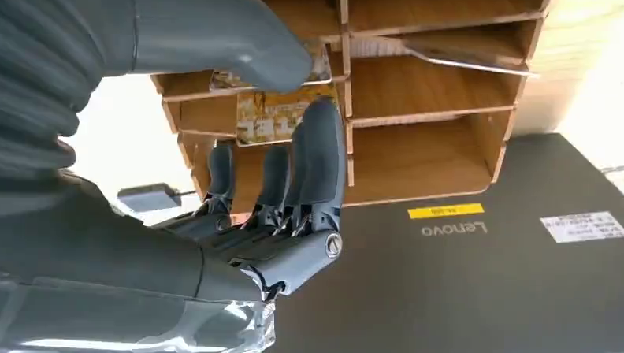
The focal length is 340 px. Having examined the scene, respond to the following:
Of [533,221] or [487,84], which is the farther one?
[533,221]

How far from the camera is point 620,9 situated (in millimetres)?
291

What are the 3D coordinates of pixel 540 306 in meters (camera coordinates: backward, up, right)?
(-0.274, -0.105, 0.184)

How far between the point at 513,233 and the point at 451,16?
23.9 centimetres

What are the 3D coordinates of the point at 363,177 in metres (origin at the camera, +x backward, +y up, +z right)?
(-0.239, -0.001, 0.036)

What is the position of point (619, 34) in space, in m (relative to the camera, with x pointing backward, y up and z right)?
(-0.315, 0.132, 0.285)

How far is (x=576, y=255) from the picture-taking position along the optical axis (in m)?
0.305

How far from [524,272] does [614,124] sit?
30.3 centimetres

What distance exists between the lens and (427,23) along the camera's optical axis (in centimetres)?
17.7

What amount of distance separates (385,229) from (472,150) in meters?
0.126

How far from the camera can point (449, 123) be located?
10.39 inches

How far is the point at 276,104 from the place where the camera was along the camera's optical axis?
186 mm

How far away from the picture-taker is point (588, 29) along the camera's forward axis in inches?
12.05

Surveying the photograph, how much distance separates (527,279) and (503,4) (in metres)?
0.228

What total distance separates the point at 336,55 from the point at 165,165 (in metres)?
0.319

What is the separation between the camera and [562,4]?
28.0 cm

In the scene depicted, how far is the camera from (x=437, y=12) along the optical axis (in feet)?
0.595

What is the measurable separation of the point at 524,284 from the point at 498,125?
15.2 centimetres

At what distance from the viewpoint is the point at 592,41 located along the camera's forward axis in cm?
31.9

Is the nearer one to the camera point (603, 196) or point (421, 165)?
point (421, 165)

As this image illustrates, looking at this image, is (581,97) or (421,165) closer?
(421,165)
